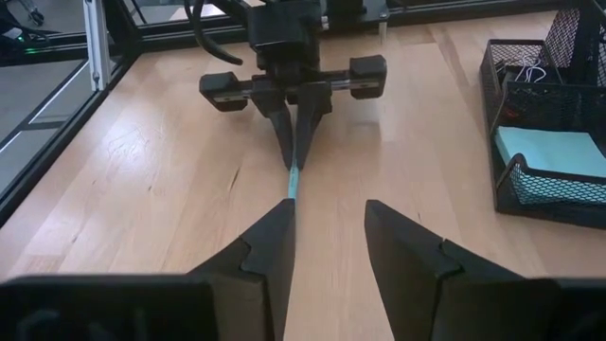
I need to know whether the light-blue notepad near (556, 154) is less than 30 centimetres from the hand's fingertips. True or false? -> True.
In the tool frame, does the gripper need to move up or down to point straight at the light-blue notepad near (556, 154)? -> Down.
